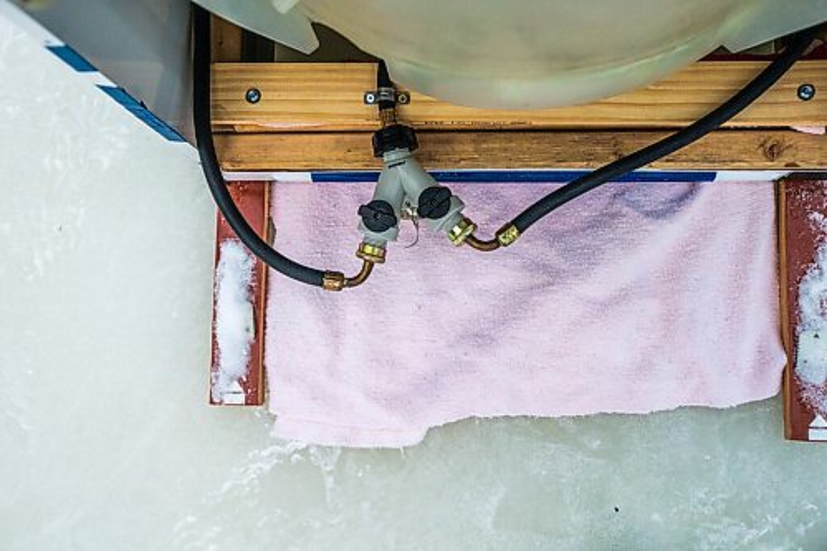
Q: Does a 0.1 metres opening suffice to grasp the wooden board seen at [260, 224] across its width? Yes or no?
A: yes
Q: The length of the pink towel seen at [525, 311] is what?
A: Looks like 0.57 metres.
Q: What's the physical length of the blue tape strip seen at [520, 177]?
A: I'd say 0.44 metres.
